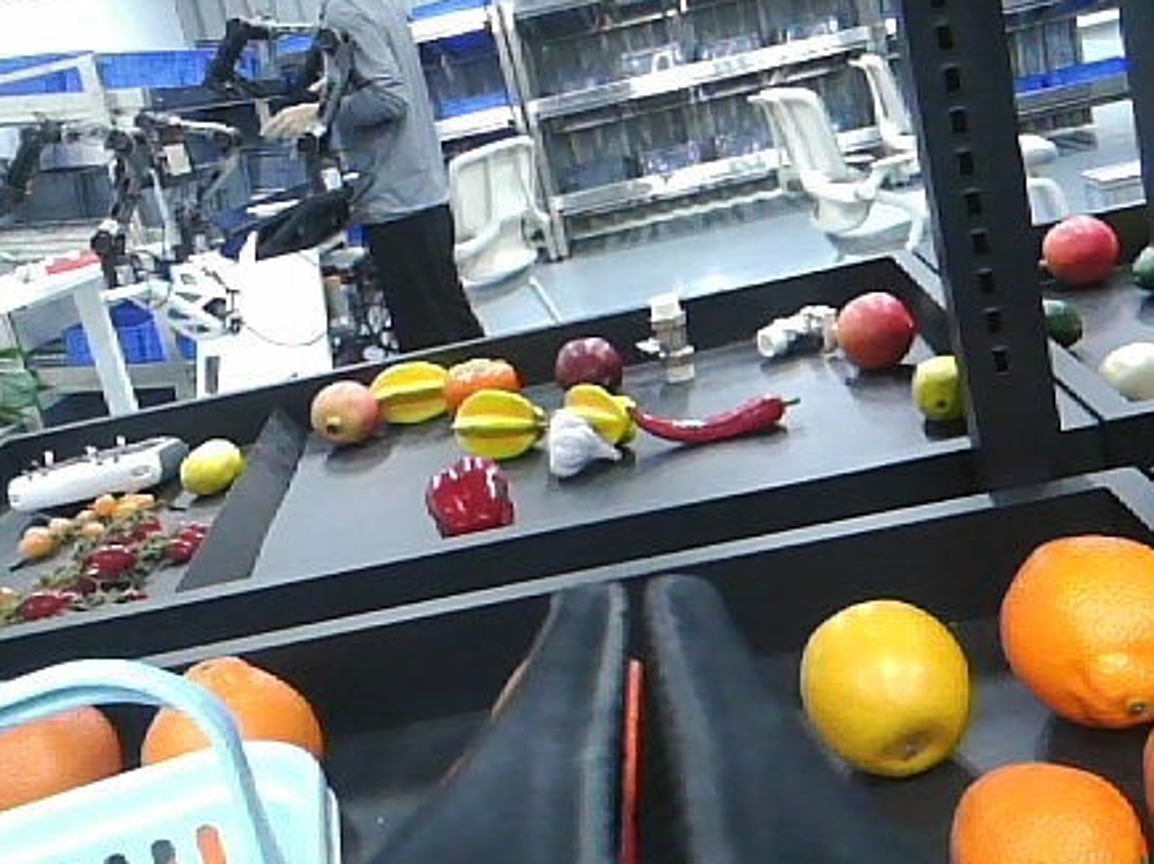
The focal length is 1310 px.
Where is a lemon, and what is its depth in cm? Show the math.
Pixel: (886, 689)
Edges: (885, 599), (885, 774)
Size in the image = 774 − 599 = 175 px
Actual size ≈ 8.8 cm
Distance from the camera = focal length × actual size / size in the image = 1310 × 8.8 / 175 = 65.9 cm
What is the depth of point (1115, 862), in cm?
52.2
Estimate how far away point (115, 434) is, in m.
1.821
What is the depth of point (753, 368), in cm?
159.0
